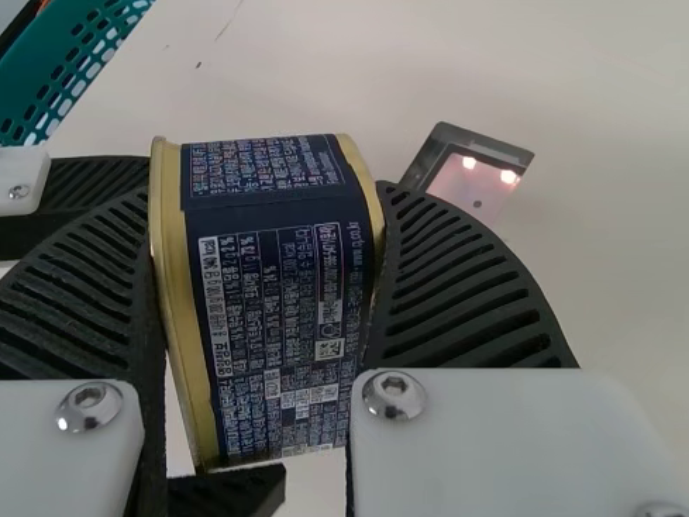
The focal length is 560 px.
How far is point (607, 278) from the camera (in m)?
0.25
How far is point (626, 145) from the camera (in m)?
0.27
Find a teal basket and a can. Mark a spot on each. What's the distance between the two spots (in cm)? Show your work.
Teal basket: at (76, 34), depth ~ 79.5 cm
Can: at (267, 226), depth ~ 10.4 cm
Difference across the image ~ 41.1 cm
Depth difference = 79.5 - 10.4 = 69.1 cm
Total distance = sqrt(difference across the image**2 + depth difference**2) = sqrt(41.1**2 + 69.1**2) = 80.4 cm
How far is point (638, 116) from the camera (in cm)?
27.5
